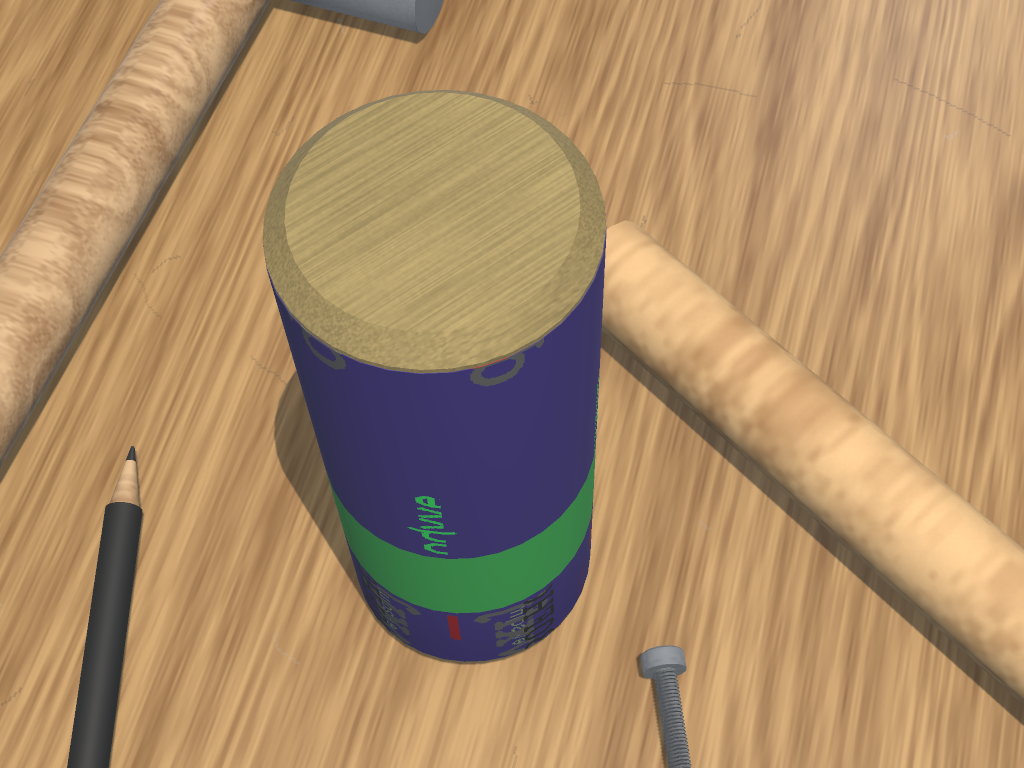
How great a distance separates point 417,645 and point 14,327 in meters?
0.121

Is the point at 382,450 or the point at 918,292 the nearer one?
the point at 382,450

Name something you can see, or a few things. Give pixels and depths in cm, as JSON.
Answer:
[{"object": "bolt", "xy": [669, 699], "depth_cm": 32.1}]

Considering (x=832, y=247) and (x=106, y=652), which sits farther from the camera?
(x=832, y=247)

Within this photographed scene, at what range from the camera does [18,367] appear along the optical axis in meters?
0.349

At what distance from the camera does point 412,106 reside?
0.239m

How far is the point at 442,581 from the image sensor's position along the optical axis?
0.289 meters

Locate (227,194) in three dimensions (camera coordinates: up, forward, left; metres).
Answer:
(0.050, 0.399, 0.075)

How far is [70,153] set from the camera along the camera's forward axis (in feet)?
1.237

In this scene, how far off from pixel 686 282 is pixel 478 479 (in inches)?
4.62

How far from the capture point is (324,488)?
1.165 feet

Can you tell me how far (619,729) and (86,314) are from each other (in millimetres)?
163

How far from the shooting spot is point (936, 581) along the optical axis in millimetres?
317

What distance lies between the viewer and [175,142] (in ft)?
1.276

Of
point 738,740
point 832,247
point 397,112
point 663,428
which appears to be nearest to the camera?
point 397,112

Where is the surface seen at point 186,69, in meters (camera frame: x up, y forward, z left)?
(0.082, 0.392, 0.085)

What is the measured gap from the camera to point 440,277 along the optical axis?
223 millimetres

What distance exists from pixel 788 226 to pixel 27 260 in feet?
0.622
